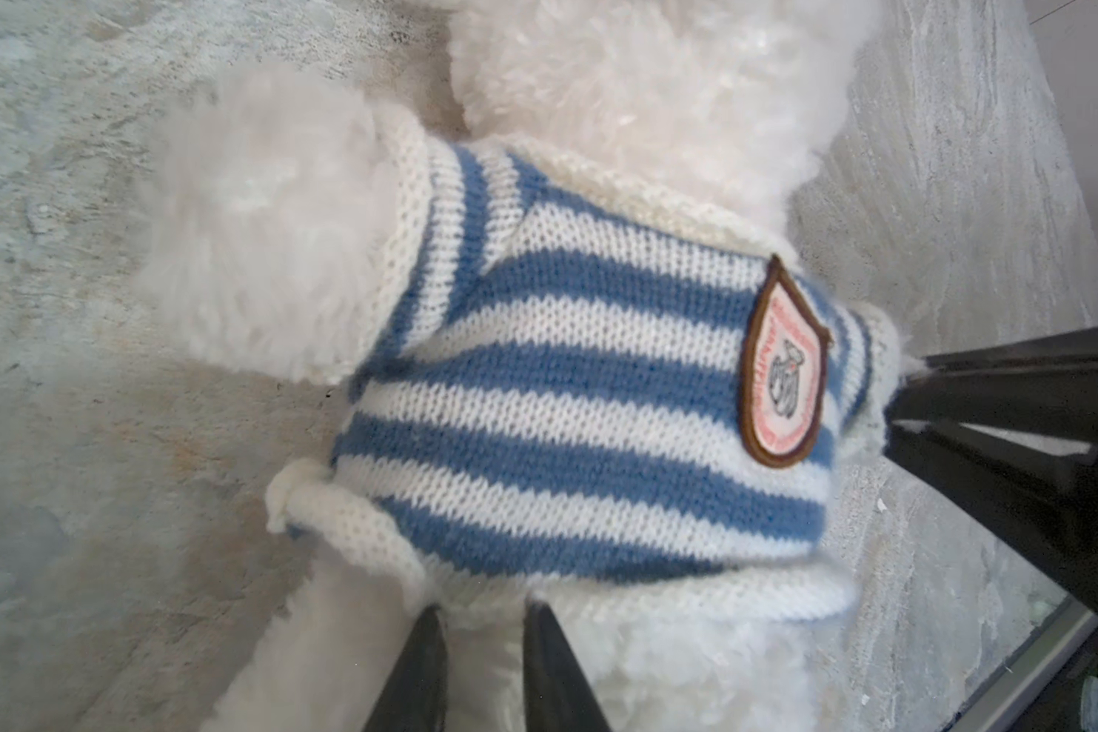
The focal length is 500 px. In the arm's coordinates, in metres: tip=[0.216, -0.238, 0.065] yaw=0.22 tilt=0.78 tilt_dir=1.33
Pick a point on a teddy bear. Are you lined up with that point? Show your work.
Teddy bear: at (604, 370)
Where the gripper would land if lowered straight down: (478, 633)
Gap right in the picture: about 0.017 m
Gap up in the picture: about 0.045 m
Picture right, in the arm's axes = (cos(yaw), sin(yaw)) = (cos(0.22), sin(0.22)) = (0.976, 0.218)
Picture up, in the arm's axes = (-sin(yaw), cos(yaw)) = (-0.218, 0.976)
Move = gap right * picture right + gap up * picture up = 0.017 * (0.976, 0.218) + 0.045 * (-0.218, 0.976) = (0.007, 0.048) m
Target = tip + move = (0.216, -0.238) + (0.007, 0.048) = (0.223, -0.190) m
Distance to move = sqrt(0.007^2 + 0.048^2) = 0.049 m
Lined up (within 0.02 m)? 0.049 >= 0.02, so no
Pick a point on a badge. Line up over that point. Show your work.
Badge: at (786, 340)
Where the gripper would land if lowered straight down: (478, 633)
Gap right in the picture: about 0.058 m
Gap up in the picture: about 0.052 m
Picture right, in the arm's axes = (cos(yaw), sin(yaw)) = (cos(0.22), sin(0.22)) = (0.976, 0.218)
Picture up, in the arm's axes = (-sin(yaw), cos(yaw)) = (-0.218, 0.976)
Move = gap right * picture right + gap up * picture up = 0.058 * (0.976, 0.218) + 0.052 * (-0.218, 0.976) = (0.045, 0.063) m
Target = tip + move = (0.216, -0.238) + (0.045, 0.063) = (0.261, -0.175) m
Distance to move = sqrt(0.045^2 + 0.063^2) = 0.077 m
Lined up already (within 0.02 m)? 0.077 >= 0.02, so no
